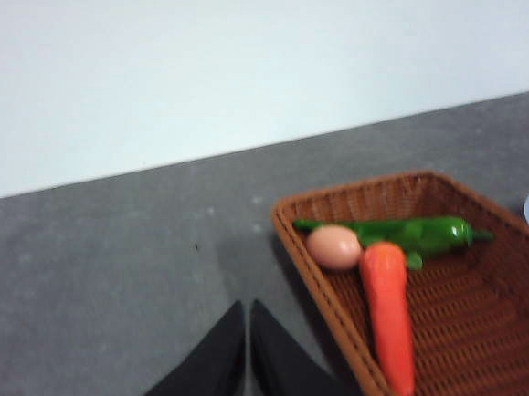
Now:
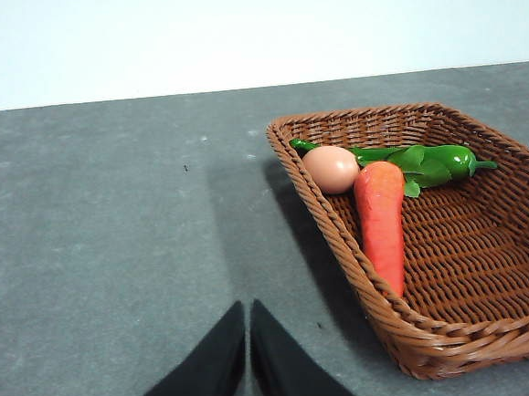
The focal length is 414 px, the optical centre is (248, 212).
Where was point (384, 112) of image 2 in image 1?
[380, 184]
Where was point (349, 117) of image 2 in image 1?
[347, 192]
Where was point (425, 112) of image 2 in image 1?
[419, 180]
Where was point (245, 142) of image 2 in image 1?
[250, 212]
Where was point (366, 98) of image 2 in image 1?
[362, 150]
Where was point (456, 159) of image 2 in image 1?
[453, 231]
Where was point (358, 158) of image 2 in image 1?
[359, 235]
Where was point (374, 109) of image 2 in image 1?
[370, 181]
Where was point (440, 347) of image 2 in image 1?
out of view
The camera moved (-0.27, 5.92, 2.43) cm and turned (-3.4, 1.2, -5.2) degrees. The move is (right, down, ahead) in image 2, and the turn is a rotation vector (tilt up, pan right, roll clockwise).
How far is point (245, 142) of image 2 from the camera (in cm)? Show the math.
In image 1: (250, 212)
Lens distortion: small
With the camera's turn undone = (250, 212) rotated by (3.4, -1.2, 5.2) degrees = (242, 187)
Shift in y = 187 − 142 = 45 px
Pixels from centre = 187 − 212 = -25 px
Depth = (focal length × move down − pixels from centre × move ahead) ÷ shift = (414 × 5.92 − (-25) × 2.43) ÷ 45 = (2450.88 − (-60.75)) ÷ 45 = 2511.63 ÷ 45 = 55.8 cm
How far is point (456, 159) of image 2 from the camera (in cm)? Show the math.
In image 1: (453, 231)
Lens distortion: small
With the camera's turn undone = (453, 231) rotated by (3.4, -1.2, 5.2) degrees = (440, 224)
Shift in y = 224 − 159 = 65 px
Pixels from centre = 224 − 212 = 12 px
Depth = (focal length × move down − pixels from centre × move ahead) ÷ shift = (414 × 5.92 − 12 × 2.43) ÷ 65 = (2450.88 − 29.16) ÷ 65 = 2421.72 ÷ 65 = 37.3 cm
